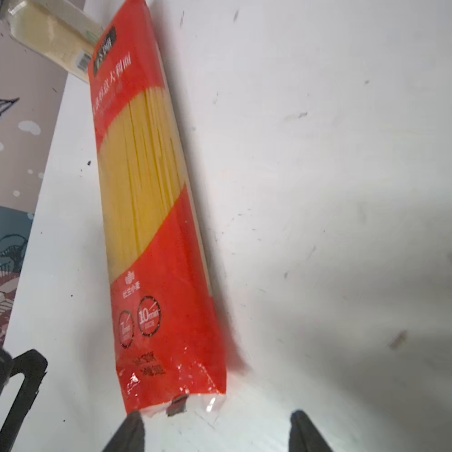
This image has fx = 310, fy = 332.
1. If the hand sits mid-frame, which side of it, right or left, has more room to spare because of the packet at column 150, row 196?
right
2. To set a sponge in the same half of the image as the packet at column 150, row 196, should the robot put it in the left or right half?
left
